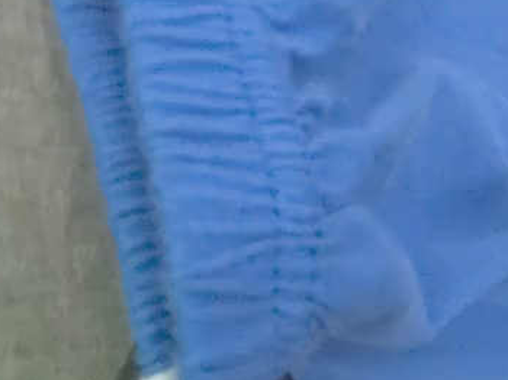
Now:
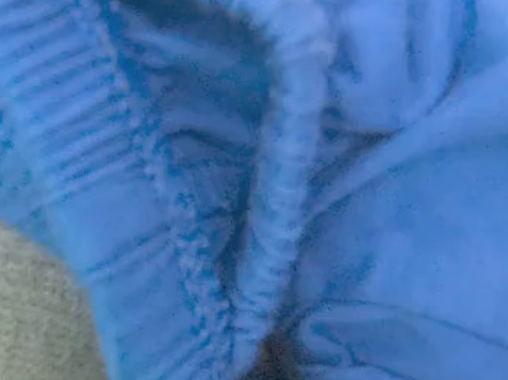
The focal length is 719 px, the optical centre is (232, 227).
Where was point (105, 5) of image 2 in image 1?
moved
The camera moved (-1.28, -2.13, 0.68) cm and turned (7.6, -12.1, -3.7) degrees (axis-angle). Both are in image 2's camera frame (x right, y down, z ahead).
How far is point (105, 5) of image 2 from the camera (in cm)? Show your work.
In image 1: it moved, so can't triangulate
Estimated depth ≈ 7.8 cm
